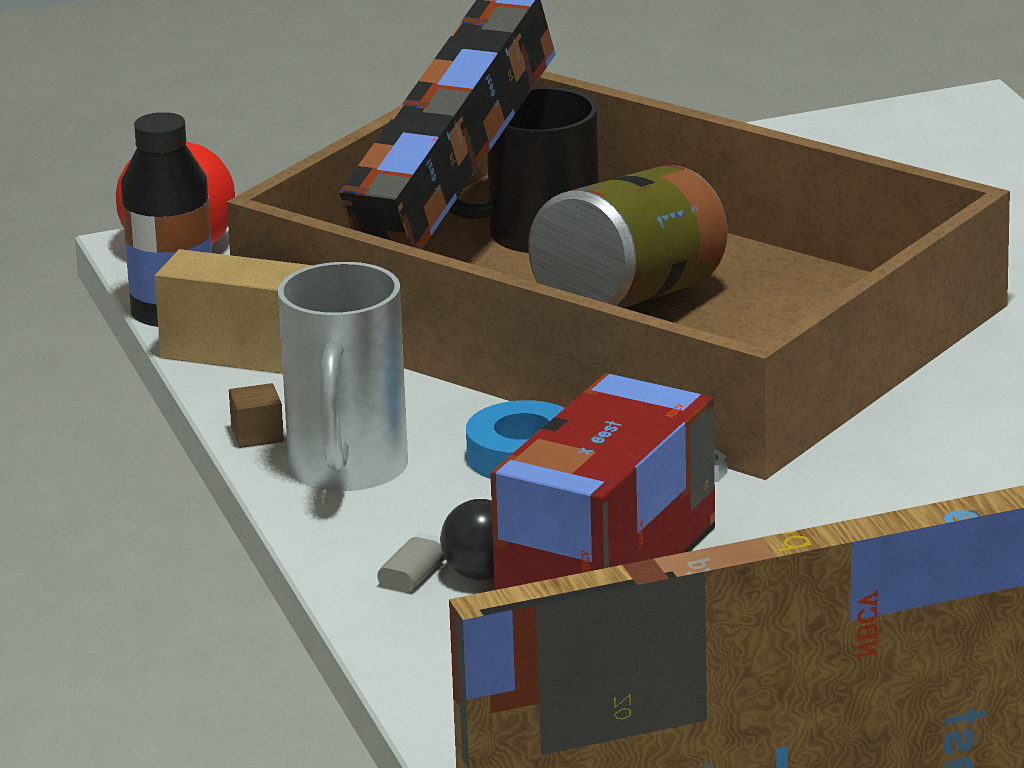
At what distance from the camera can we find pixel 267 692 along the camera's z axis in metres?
3.550

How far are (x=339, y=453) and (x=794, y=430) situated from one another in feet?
0.840

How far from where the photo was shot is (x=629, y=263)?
2.521m

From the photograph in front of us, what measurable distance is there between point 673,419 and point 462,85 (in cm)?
37.5

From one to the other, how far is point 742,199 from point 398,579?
1.537 ft

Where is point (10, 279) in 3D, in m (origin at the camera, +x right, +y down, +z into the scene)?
(-0.487, -0.101, 4.259)

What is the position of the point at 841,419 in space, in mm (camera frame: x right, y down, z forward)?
(186, 20, 2471)

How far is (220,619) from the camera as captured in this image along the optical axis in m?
3.658

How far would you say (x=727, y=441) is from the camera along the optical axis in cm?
242.4

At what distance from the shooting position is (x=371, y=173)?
256.5 centimetres

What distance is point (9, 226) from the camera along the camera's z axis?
14.332 feet

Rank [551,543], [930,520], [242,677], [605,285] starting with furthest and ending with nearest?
[242,677]
[605,285]
[551,543]
[930,520]

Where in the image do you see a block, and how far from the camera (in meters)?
(256,415), 2.464 meters

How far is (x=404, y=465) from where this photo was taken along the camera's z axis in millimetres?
2441

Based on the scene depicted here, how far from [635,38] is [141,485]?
43.12 inches

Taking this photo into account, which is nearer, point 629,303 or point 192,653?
point 629,303

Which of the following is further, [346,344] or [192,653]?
[192,653]

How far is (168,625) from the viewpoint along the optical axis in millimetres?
3652
